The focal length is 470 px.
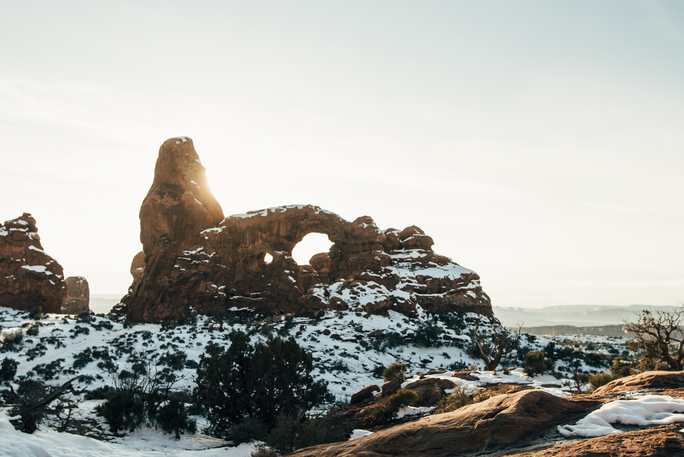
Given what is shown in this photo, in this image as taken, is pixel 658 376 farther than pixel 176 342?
No

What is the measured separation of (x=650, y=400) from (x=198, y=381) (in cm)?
1352

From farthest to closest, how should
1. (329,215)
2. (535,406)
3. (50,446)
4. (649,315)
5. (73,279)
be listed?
(73,279) → (329,215) → (649,315) → (50,446) → (535,406)

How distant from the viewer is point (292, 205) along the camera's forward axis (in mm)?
51193

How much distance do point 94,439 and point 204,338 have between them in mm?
20371

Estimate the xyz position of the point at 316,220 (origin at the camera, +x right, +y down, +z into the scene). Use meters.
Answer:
(-2.84, -0.86, 50.55)

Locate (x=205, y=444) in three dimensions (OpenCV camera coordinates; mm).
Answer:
(-4082, 6411, 13778)

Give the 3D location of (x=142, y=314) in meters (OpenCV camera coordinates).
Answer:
(-19.66, 8.48, 45.04)

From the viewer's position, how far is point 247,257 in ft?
157

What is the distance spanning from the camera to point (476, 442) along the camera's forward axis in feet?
15.9

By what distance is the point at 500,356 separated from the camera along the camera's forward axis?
2198 centimetres

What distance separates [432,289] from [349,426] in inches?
1357

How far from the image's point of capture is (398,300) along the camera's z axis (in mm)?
44299

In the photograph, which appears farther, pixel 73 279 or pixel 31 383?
pixel 73 279

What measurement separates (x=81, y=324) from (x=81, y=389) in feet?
59.0

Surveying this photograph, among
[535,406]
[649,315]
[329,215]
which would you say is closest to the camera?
[535,406]

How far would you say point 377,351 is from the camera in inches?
1228

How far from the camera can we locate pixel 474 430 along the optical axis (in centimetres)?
505

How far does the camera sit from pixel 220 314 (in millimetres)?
42487

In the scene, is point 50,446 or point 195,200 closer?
point 50,446

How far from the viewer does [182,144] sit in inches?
2069

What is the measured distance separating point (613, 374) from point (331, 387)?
12.2m

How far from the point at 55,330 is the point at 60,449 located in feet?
82.2
